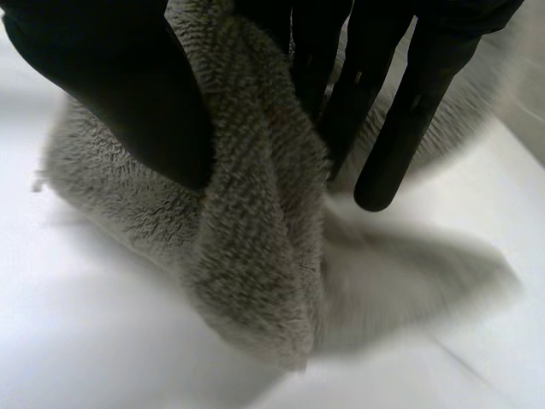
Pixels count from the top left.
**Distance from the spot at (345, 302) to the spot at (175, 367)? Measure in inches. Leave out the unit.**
4.7

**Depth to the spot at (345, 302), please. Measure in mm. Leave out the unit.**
237

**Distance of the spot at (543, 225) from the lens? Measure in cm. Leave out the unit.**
46.0

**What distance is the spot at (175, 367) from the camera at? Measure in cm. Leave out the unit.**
17.1

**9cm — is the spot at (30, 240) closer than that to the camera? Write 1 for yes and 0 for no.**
0

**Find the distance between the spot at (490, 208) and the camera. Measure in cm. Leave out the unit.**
41.9

